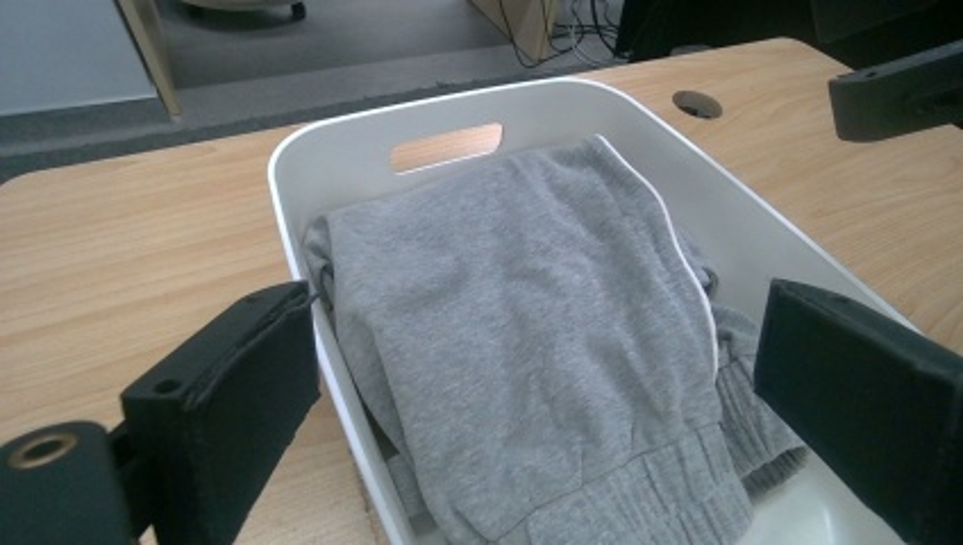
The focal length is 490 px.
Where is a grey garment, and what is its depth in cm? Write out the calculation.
Location: (525, 334)
Endpoints: (383, 425), (709, 318)
Span in pixels = sqrt((709 - 383)^2 + (425 - 318)^2) = 343 px
Real span: about 14.7 cm
Depth = focal length * real span / span in pixels = 490 * 14.7 / 343 = 21.0 cm
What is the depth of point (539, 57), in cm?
170.2
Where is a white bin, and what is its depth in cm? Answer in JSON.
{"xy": [330, 171], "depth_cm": 24.7}
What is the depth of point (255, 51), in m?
1.574
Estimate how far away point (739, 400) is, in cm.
21.1
